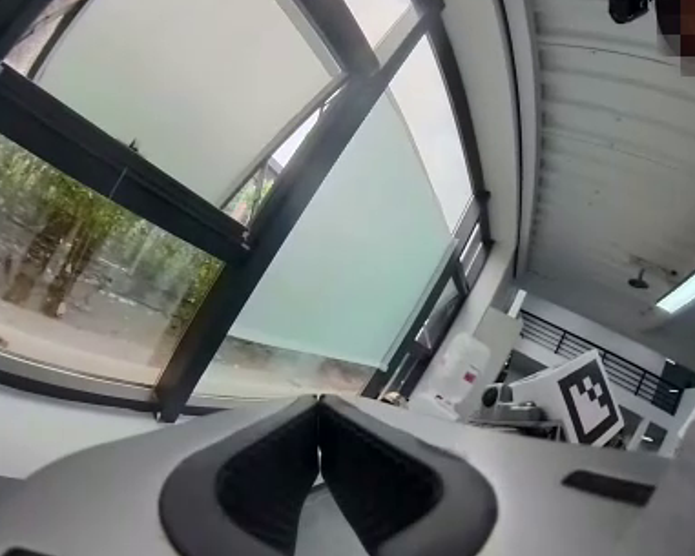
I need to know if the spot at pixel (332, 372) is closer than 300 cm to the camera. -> yes
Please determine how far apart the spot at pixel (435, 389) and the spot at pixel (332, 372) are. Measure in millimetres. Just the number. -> 673
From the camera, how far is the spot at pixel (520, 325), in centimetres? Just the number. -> 260.6
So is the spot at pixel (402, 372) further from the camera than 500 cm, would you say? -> no
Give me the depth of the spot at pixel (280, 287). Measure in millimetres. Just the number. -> 1105
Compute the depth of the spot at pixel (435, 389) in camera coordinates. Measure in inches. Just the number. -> 67.4
